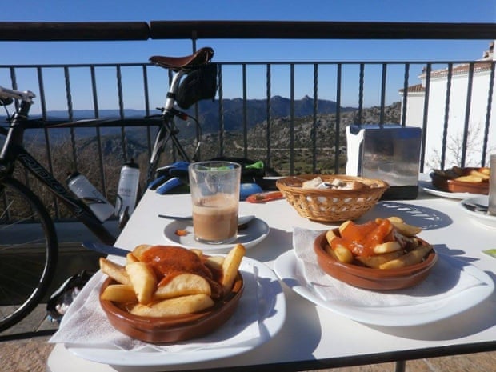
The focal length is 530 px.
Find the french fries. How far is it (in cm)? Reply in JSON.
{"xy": [169, 282], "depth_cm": 53.1}
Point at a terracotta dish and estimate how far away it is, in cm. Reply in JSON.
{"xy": [172, 323], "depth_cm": 49.1}
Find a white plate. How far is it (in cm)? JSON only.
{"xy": [180, 358], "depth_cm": 47.9}
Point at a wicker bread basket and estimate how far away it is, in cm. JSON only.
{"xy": [331, 197], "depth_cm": 84.0}
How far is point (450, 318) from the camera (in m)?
0.54
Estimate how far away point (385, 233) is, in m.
0.62
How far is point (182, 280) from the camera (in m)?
0.53
